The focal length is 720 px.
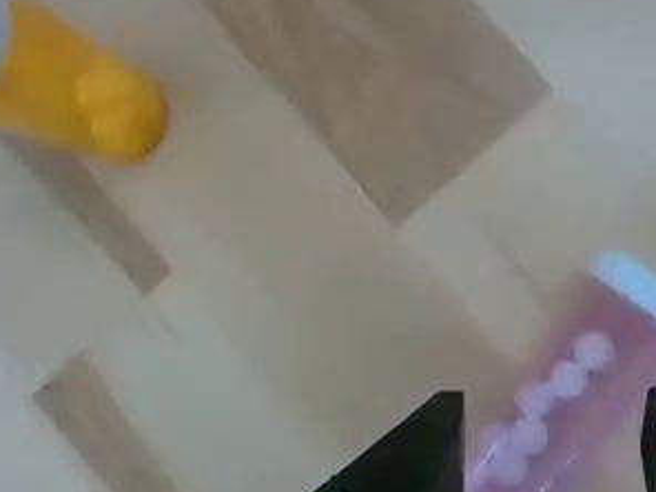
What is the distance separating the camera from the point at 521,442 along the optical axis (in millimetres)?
147

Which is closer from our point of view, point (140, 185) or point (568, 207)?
point (568, 207)

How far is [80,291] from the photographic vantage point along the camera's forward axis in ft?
0.567

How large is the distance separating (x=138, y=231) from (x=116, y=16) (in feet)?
0.154

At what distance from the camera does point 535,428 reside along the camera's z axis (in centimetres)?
14.7

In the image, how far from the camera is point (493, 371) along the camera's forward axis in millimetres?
149

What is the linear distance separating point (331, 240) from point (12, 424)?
0.082 meters

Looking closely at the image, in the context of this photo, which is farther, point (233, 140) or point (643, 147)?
point (233, 140)

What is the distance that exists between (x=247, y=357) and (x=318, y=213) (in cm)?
3.5

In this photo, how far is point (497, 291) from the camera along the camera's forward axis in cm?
15.0

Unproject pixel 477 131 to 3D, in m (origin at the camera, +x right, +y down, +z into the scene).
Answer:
(0.032, -0.024, 0.153)

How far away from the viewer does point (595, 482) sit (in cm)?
14.3

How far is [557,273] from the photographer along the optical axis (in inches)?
5.79

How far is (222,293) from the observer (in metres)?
0.165

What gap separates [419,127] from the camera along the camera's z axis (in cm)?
15.6

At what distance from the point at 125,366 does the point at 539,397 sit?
0.091 meters

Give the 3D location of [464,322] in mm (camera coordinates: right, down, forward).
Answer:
(29, 16, 151)

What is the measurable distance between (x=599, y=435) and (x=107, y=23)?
0.139 meters

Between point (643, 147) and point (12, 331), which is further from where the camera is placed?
point (12, 331)

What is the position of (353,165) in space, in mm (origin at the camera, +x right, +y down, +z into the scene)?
(6, -17, 159)

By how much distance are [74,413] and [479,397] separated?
0.294ft
